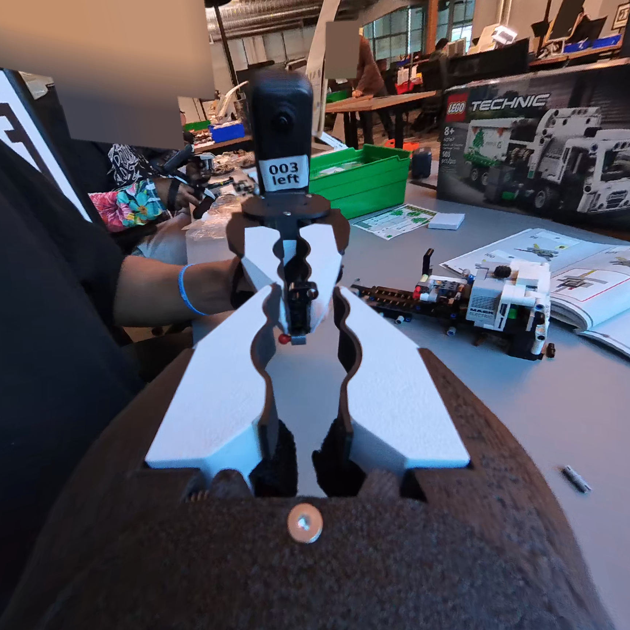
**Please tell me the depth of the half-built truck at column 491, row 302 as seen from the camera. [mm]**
270 millimetres

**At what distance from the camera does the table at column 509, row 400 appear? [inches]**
9.8 inches

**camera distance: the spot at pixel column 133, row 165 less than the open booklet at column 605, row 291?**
Nope

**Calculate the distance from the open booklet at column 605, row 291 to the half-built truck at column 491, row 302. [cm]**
13.2 centimetres

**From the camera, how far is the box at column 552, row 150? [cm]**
44.9 centimetres

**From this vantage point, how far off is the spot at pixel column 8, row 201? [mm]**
229 millimetres

